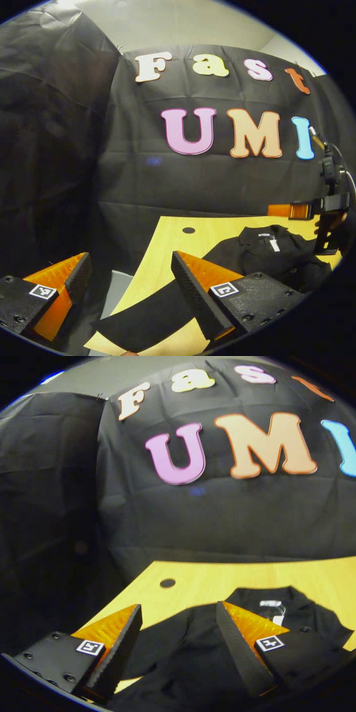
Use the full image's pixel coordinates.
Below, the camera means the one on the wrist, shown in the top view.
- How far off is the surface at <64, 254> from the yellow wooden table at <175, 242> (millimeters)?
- 447 millimeters
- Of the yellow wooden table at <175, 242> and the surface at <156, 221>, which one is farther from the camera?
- the surface at <156, 221>
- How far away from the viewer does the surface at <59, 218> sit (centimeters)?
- 42.0 centimeters
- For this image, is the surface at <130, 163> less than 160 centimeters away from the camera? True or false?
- true
